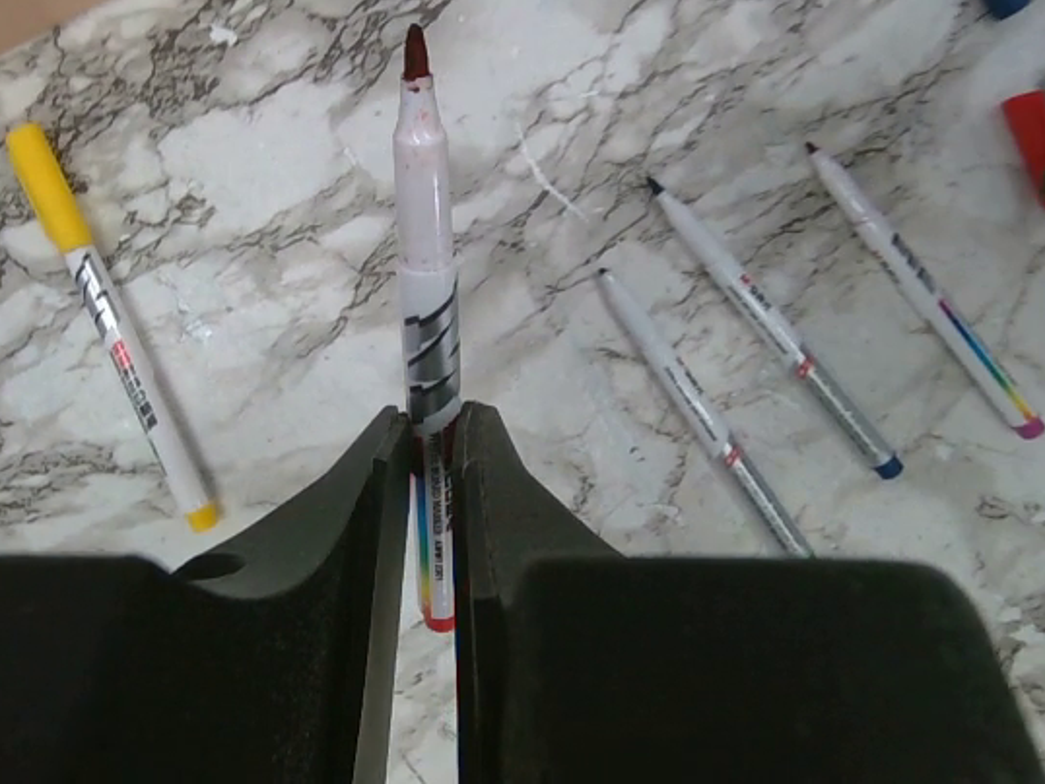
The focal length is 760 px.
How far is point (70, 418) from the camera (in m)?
0.253
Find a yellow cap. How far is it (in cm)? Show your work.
Pixel: (39, 171)
Opposite edges: (18, 127), (75, 248)
Apparent size = √((75 − 18)² + (248 − 127)²) = 134 px
Actual size ≈ 4.1 cm
Distance = focal length × actual size / apparent size = 760 × 4.1 / 134 = 23.3 cm
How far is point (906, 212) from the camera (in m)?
0.266
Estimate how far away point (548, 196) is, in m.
0.258
